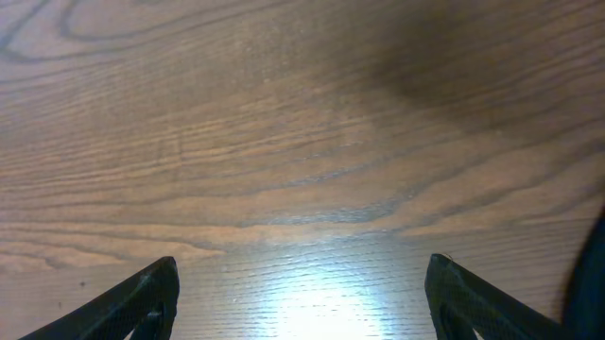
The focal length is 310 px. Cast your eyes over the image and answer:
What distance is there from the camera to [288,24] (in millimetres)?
243

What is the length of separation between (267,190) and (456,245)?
142mm

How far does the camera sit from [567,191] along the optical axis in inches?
7.39

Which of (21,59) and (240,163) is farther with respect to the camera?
(21,59)

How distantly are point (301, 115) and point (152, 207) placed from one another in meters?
0.16

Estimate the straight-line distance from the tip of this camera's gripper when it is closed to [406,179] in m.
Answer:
0.14

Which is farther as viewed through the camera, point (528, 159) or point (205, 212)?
point (205, 212)

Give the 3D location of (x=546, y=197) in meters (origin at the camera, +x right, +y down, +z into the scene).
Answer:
(0.155, 0.018, 0.191)

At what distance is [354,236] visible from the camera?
22.5 cm

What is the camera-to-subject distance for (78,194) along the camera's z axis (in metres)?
0.30

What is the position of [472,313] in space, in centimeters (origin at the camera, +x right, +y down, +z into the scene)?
(4.0, 3.4, 7.1)

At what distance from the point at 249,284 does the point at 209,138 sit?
126mm

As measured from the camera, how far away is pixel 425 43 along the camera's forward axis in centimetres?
21.4

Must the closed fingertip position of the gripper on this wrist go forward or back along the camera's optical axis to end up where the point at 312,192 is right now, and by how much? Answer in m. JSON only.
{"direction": "forward", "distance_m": 0.140}

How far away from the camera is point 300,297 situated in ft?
0.77

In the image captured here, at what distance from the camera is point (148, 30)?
28.3 cm

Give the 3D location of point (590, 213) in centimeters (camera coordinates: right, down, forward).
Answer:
(17.6, 2.7, 18.4)

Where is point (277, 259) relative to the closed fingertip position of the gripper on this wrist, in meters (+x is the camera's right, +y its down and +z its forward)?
(-0.017, 0.037, 0.147)

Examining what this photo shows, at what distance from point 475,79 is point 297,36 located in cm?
13.3

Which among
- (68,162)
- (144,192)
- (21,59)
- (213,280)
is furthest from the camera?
(21,59)

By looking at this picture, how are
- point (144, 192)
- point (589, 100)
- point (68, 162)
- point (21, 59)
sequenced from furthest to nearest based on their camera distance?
point (21, 59) > point (68, 162) > point (144, 192) > point (589, 100)

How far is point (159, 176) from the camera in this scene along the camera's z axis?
276 millimetres

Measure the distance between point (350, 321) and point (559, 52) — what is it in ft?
0.74

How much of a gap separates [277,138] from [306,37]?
82 millimetres

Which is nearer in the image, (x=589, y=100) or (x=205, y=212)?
(x=589, y=100)

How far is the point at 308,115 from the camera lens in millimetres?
237

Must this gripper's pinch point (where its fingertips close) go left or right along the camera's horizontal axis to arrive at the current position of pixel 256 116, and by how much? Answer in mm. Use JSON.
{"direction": "left", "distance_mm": 35}
